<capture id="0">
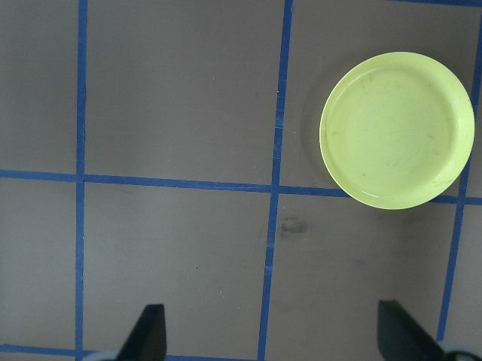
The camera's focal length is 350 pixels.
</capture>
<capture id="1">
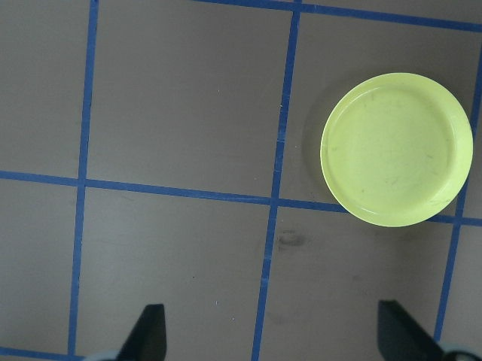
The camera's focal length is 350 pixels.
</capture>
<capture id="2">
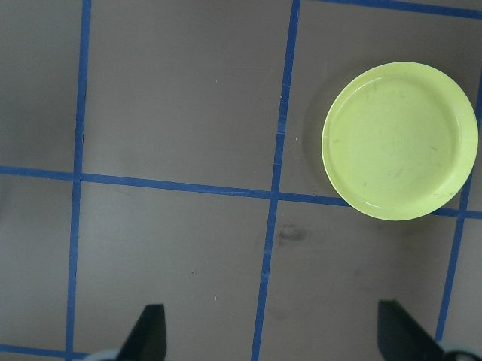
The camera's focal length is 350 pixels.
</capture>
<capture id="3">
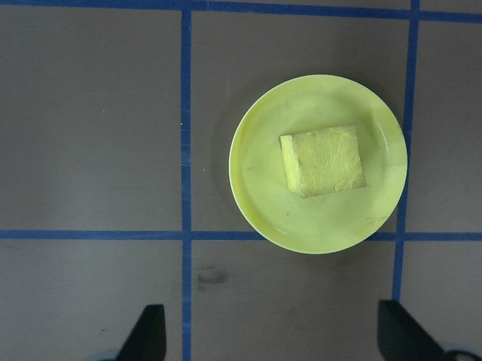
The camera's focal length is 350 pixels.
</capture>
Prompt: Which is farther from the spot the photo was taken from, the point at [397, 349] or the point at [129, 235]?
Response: point at [129, 235]

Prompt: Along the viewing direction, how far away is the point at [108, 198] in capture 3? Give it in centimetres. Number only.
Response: 36.8

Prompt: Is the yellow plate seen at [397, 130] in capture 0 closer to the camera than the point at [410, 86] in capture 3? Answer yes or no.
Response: No.

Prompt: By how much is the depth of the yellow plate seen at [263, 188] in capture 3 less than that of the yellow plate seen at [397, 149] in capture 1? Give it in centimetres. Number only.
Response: 6.1

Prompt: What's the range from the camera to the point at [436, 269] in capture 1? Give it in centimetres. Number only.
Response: 45.2

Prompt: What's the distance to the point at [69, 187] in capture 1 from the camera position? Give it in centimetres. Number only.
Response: 43.8

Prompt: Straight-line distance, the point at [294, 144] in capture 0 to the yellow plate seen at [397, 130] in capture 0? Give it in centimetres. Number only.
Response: 12.7

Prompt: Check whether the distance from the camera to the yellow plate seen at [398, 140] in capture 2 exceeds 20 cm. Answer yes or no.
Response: Yes.

